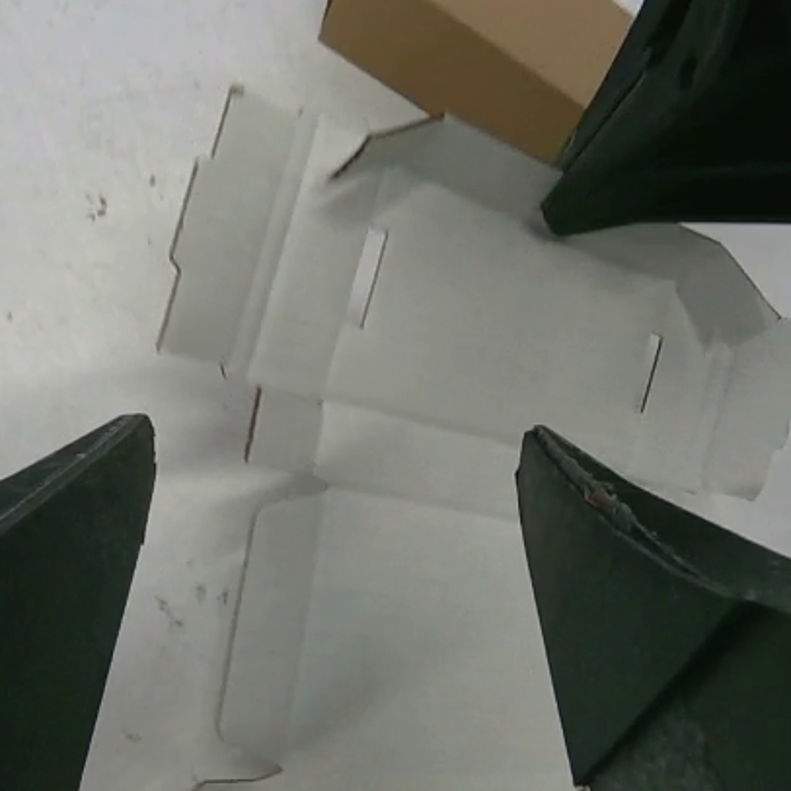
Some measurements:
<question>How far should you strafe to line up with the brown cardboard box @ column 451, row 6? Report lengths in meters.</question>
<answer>Right: 0.042 m.</answer>
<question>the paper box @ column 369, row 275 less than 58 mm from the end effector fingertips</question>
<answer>No.</answer>
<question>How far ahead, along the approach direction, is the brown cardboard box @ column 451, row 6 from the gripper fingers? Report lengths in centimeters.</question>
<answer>Around 25.2 cm.</answer>
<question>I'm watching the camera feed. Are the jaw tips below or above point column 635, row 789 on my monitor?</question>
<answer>Above.</answer>
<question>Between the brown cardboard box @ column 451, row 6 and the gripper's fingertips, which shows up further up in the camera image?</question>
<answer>The brown cardboard box @ column 451, row 6.</answer>
